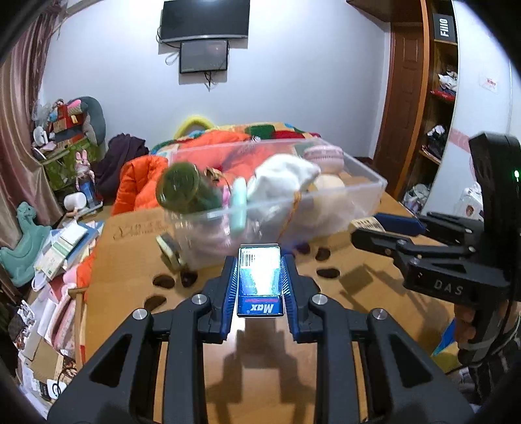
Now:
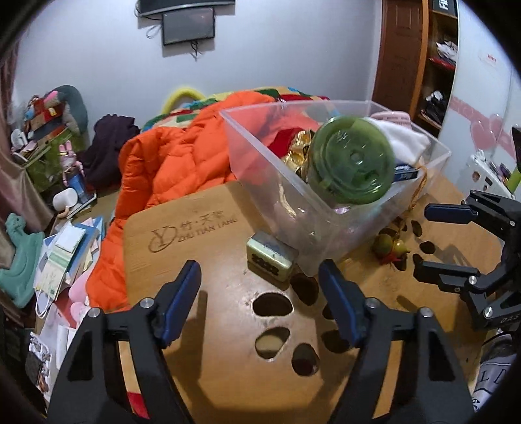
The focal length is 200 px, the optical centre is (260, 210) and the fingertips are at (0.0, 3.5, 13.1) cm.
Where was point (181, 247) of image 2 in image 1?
[130, 239]
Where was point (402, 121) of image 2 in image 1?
[327, 155]
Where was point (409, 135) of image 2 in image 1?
[299, 167]
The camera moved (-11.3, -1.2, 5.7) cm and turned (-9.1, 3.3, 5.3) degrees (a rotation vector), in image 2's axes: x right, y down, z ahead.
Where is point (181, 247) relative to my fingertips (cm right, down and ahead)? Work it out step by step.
In image 1: (130, 239)
Lens distortion: too large to triangulate
Depth by eye ~ 15.7 cm
Right of the camera ~ -6.6 cm
Down from the camera ~ 3.1 cm
Offset = (right, down, depth) - fingertips = (-6.6, 3.1, 15.7) - (0.0, 3.5, 13.1) = (-6.6, -0.4, 2.6) cm
Would closing now pinch that exact spot? no
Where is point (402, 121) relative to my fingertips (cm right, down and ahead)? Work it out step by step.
In image 1: (327, 155)
Lens distortion: too large to triangulate
Depth by eye ~ 18.5 cm
Right of the camera ~ 17.8 cm
Down from the camera ~ -11.1 cm
Offset = (right, down, depth) - fingertips = (17.8, -11.1, 18.5) - (0.0, 3.5, 13.1) = (17.8, -14.6, 5.4) cm
Would closing now pinch that exact spot? no
